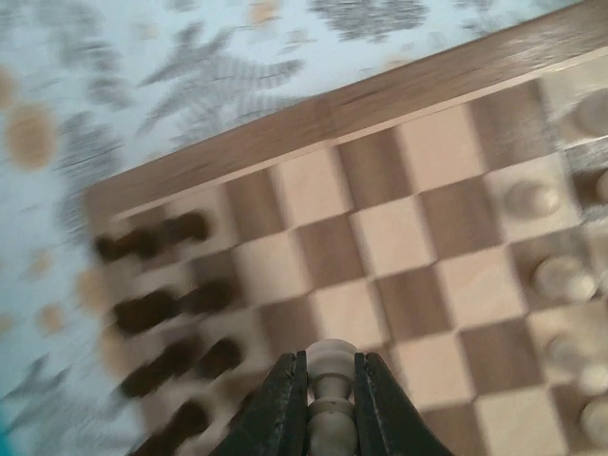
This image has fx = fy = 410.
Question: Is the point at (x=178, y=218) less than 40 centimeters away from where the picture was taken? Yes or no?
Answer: yes

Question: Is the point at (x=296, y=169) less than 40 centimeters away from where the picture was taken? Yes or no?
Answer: yes

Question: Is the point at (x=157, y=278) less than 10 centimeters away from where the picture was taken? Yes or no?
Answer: no

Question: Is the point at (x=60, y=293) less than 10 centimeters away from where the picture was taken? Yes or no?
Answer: no

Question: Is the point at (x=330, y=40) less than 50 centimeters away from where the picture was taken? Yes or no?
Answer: yes

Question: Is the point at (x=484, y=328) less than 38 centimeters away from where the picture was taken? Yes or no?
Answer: yes

